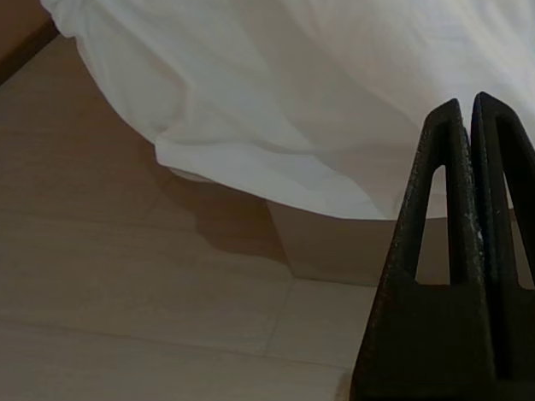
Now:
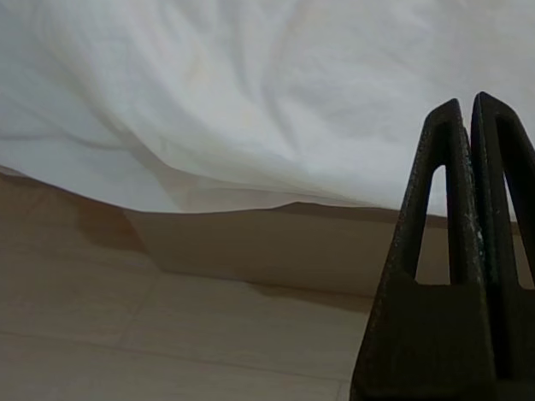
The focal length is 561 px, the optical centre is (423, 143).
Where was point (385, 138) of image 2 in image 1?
out of view
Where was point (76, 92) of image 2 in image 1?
[278, 95]
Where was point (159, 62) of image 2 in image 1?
[495, 64]
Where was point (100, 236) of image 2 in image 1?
[225, 241]
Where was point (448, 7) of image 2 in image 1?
out of view
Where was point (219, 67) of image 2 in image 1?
out of view
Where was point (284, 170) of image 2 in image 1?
out of view
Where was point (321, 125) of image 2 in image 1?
out of view
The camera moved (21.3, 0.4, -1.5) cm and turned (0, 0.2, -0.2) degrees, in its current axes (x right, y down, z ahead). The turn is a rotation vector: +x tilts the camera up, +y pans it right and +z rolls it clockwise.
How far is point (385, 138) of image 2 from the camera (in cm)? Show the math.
Same point in image 1: out of view, so can't triangulate
Estimated depth ~ 37.0 cm
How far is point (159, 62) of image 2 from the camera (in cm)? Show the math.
Same point in image 1: (495, 64)
Lens distortion: small
With the camera's turn undone = (495, 64) rotated by (0, -0.2, 0.2) degrees = (493, 64)
Shift in x = 493 - 159 = 334 px
Pixels from centre = 493 - 423 = 70 px
Depth = (focal length * move right - pixels from centre * move ahead) / shift = (561 * 21.3 - 70 * (-1.5)) / 334 = (11949.3 - (-105)) / 334 = 12054.3 / 334 = 36.1 cm
